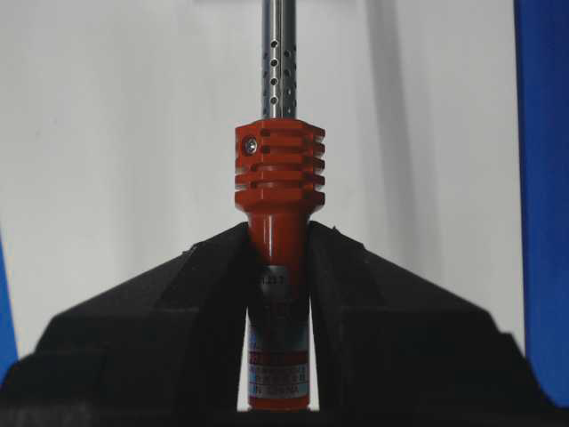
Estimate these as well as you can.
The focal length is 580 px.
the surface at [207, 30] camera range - 23.4 centimetres
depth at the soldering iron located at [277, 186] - 14.5 centimetres
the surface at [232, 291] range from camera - 11.4 centimetres
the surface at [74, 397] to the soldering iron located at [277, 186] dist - 8.8 centimetres
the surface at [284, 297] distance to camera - 14.4 centimetres
